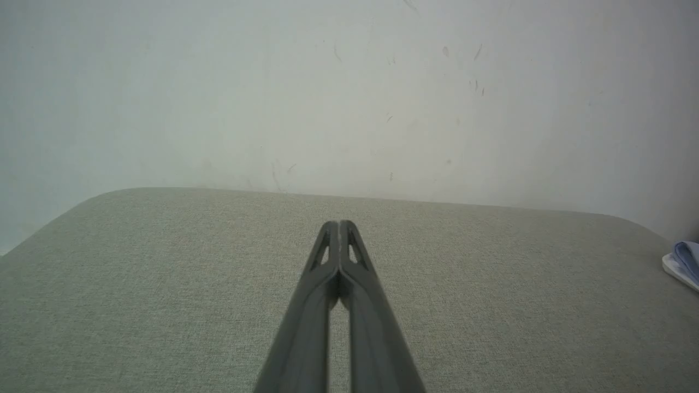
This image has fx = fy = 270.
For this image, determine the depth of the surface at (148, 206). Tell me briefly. Approximately 39.5 centimeters.
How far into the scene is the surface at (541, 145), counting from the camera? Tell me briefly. The camera is 59.8 centimeters from the surface at (541, 145).
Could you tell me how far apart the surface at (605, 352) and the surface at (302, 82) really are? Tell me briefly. Close to 55.3 centimeters.
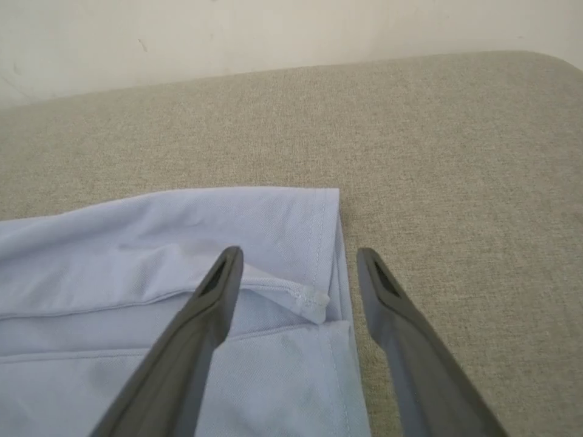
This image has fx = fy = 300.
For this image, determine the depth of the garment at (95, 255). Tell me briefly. Approximately 21.2 centimeters.
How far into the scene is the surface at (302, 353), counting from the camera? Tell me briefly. The camera is 16.3 centimeters from the surface at (302, 353).
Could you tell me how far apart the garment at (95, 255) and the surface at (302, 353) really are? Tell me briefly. Close to 15.9 centimeters.
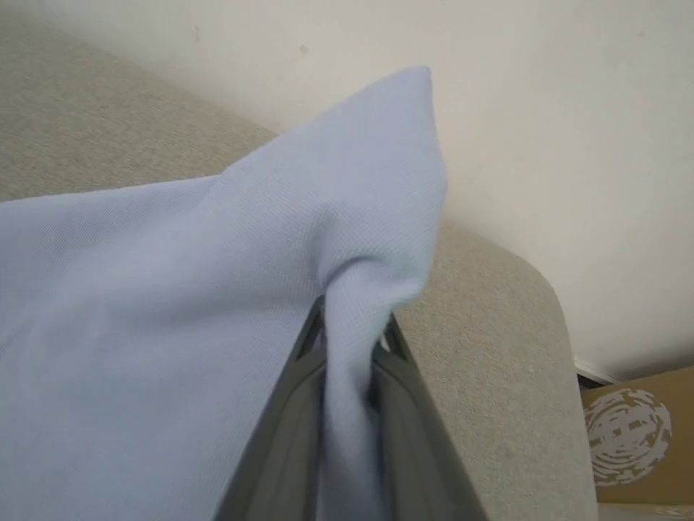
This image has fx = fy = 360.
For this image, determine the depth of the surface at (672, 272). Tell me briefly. Approximately 54.8 centimeters.
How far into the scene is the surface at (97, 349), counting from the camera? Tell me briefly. The camera is 16.4 centimeters from the surface at (97, 349).
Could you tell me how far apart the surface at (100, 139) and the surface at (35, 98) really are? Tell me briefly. Close to 6.1 centimeters.
